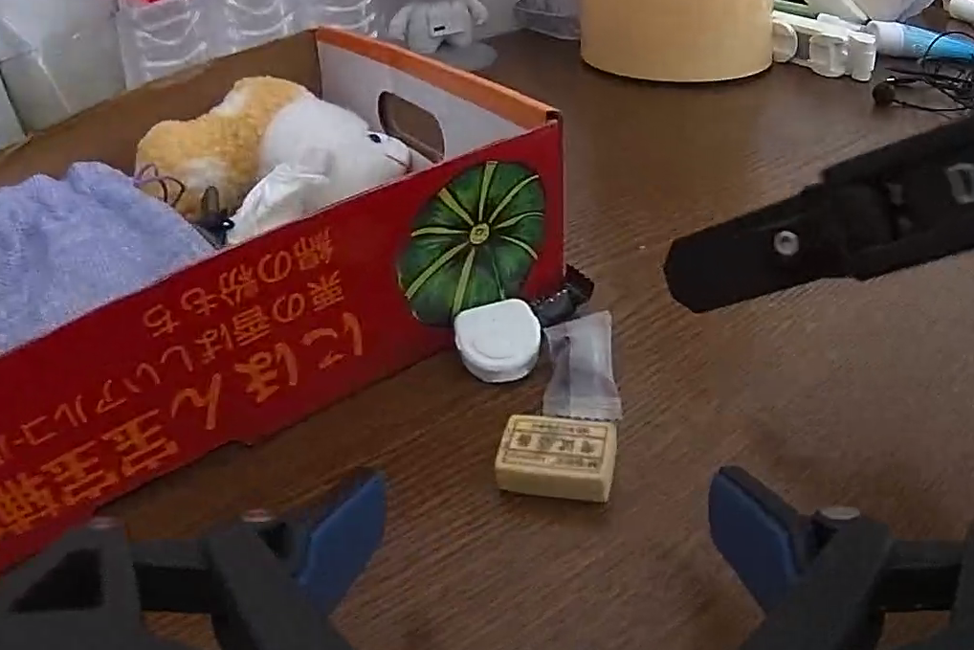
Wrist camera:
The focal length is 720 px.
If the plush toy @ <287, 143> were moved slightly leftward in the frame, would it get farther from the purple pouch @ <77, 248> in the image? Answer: no
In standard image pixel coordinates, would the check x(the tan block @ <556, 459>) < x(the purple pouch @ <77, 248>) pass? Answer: no
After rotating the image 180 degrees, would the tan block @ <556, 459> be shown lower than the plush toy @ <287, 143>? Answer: no
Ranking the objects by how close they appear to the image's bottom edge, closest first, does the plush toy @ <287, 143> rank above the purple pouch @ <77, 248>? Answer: no
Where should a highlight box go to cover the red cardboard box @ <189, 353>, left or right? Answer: left
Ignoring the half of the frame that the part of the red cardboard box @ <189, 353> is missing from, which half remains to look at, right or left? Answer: left
